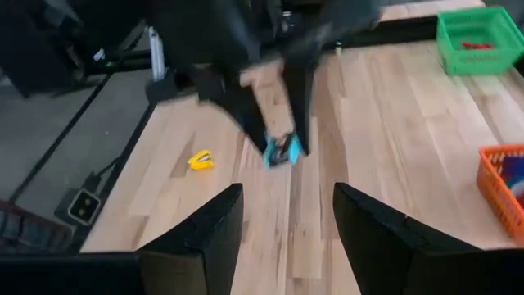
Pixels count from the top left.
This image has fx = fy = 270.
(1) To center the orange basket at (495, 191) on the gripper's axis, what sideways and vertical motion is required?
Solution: Right 26.3 centimeters, down 10.4 centimeters.
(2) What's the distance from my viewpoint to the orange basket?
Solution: Around 31.4 centimeters.
